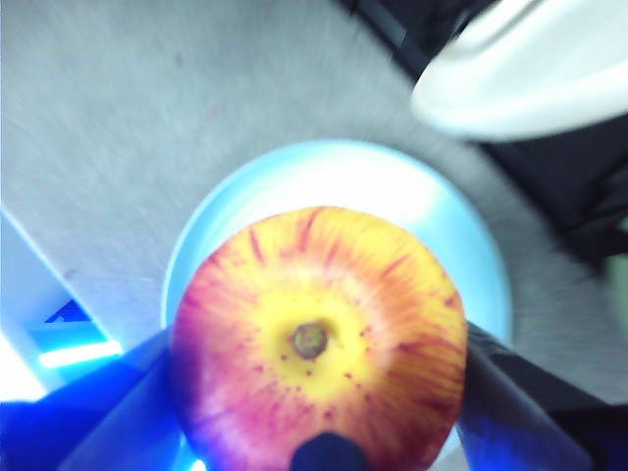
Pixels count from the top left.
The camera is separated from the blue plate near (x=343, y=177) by 27.8 cm.
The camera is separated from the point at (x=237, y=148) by 29.2 cm.
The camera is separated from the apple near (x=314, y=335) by 9.4 cm.
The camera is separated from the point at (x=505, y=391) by 9.4 cm.
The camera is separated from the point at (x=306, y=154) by 27.1 cm.
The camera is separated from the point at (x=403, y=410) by 9.1 cm.
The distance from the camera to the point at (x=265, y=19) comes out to 30.1 cm.
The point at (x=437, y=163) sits 29.0 cm from the camera.
